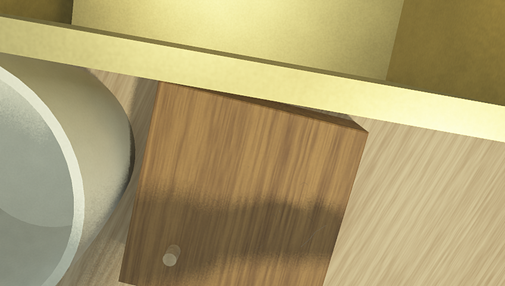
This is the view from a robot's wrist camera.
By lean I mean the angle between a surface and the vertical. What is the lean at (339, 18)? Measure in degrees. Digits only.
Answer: 90
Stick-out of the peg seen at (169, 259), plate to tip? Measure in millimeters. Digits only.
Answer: 8
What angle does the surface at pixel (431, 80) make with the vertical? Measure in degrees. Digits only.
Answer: 0
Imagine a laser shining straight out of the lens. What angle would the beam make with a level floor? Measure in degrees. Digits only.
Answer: 79
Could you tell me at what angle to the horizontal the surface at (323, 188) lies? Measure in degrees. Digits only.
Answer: 0
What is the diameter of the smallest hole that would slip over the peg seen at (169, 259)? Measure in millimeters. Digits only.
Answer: 5
